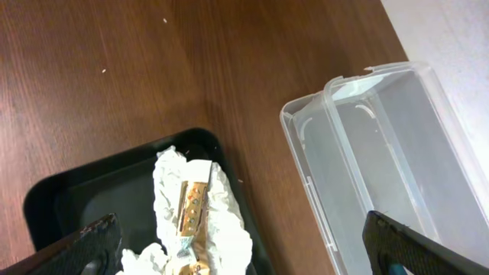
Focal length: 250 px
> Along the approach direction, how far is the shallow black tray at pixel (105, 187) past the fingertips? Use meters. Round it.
0.15
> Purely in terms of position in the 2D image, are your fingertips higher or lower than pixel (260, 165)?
lower
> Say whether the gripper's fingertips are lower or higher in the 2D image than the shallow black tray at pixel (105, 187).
lower
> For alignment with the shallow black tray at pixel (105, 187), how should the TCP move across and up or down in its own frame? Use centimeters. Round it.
15 to the left; 10 down
